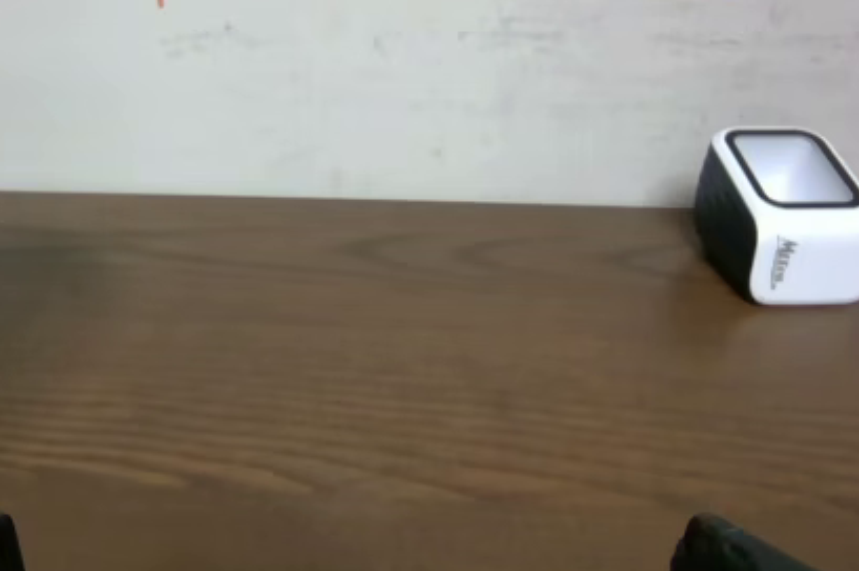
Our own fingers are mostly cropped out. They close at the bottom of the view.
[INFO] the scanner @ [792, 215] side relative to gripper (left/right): right
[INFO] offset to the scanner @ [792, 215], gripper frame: 0.283 m right, then 0.063 m down, then 0.341 m forward
